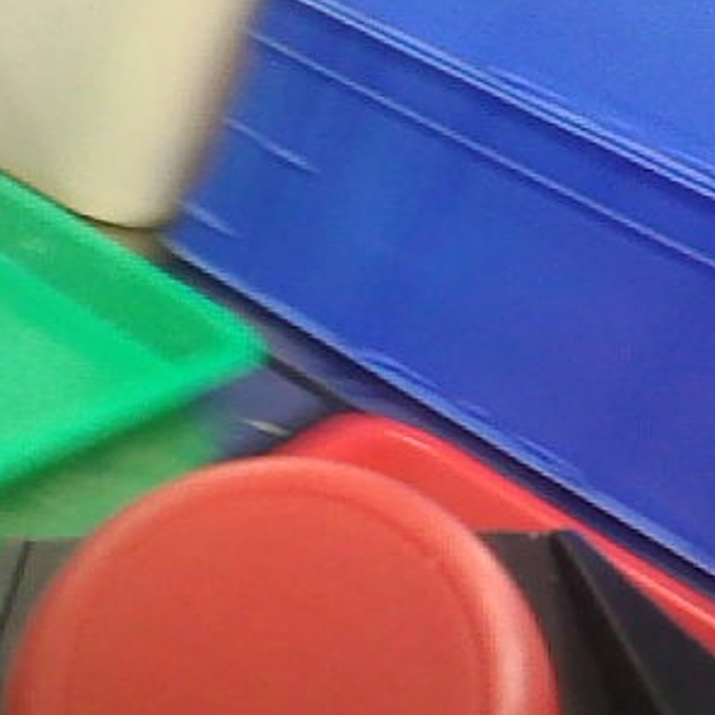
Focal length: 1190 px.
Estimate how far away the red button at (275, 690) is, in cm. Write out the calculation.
Actual size: about 3.5 cm
Edge pixels: (8, 690), (554, 690)
Apparent size = 554 - 8 = 546 px
Distance = focal length * actual size / apparent size = 1190 * 3.5 / 546 = 7.6 cm
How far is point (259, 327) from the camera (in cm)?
63.5
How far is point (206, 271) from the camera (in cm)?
66.4
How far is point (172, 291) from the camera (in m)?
0.559
